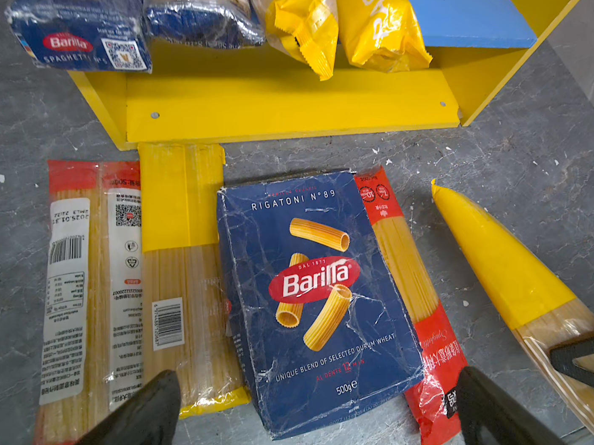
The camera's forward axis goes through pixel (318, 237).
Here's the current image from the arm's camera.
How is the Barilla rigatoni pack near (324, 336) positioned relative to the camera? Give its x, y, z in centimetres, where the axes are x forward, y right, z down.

(24.4, 0.4, 8.5)

